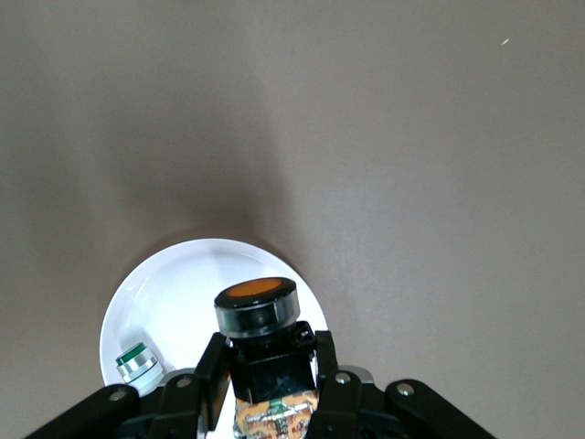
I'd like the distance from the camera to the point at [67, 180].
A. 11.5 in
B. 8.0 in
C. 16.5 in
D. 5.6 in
A
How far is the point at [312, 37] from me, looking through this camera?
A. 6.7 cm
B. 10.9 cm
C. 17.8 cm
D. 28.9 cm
D
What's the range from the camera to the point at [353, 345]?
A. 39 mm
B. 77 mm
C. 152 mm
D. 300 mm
D
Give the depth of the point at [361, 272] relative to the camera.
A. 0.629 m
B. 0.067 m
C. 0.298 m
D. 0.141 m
C
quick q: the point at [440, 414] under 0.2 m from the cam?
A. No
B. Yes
B
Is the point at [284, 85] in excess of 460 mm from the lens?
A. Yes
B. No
B
